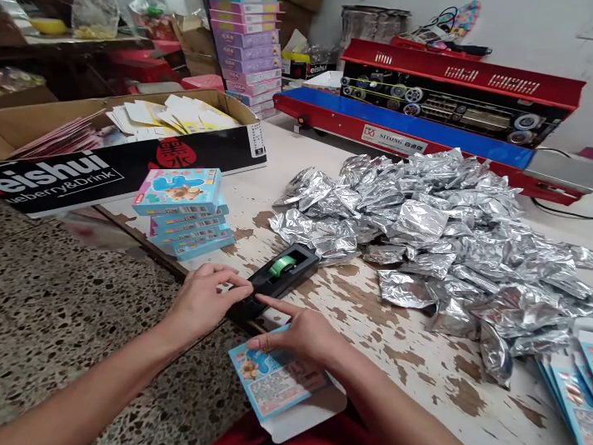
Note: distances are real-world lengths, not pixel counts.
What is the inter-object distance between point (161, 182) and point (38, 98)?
1662mm

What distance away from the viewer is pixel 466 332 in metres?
0.393

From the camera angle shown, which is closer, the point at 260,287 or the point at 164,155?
the point at 260,287

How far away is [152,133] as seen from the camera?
0.613 m

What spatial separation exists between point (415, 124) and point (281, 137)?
17.08 inches

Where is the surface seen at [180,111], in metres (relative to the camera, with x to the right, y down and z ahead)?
(-0.282, -0.366, 0.656)

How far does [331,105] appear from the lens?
0.894 metres

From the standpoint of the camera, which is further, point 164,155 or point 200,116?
point 200,116

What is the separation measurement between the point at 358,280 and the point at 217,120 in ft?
2.046

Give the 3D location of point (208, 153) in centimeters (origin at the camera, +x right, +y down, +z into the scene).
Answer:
(-30.8, -32.7, 94.4)

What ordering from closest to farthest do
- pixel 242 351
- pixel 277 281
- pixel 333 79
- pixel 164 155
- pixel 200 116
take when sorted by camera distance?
pixel 242 351, pixel 277 281, pixel 164 155, pixel 200 116, pixel 333 79

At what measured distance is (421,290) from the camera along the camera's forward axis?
44.3 cm

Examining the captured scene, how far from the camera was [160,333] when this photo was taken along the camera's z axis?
283mm

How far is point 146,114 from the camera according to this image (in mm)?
638

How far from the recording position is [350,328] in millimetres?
410

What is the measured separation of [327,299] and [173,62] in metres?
3.303

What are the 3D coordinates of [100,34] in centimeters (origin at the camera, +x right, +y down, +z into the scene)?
(-115.2, -149.1, 158.9)

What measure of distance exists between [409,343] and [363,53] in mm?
955

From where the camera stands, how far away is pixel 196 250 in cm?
50.8

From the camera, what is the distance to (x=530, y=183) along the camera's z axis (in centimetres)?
53.5

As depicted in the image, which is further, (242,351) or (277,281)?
(277,281)

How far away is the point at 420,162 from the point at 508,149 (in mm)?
329

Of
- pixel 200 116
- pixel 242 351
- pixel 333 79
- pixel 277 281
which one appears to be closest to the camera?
pixel 242 351
